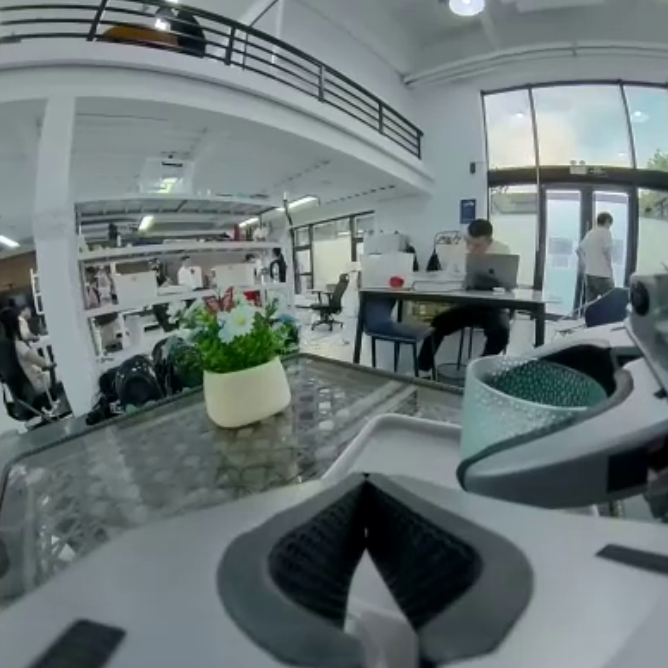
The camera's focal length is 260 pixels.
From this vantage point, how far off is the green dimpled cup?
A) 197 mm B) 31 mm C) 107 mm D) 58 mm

C

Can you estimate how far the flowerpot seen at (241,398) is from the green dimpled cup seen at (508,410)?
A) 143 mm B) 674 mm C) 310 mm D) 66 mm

C

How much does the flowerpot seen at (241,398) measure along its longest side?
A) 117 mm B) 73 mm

A

